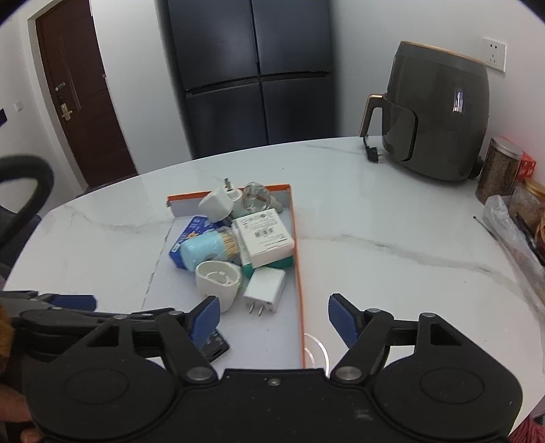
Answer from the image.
Reading the image from its left edge, does the white charger @ <267, 282> come later than the dark air fryer @ <434, 105>?

no

Treating the picture as a map oriented with north at the top, which is further south: the white charger @ <267, 282> or the dark air fryer @ <434, 105>?

the white charger

Which of the dark air fryer @ <434, 105> or the white charger @ <267, 282> leaves more empty space between itself and the bottom of the image?

the dark air fryer

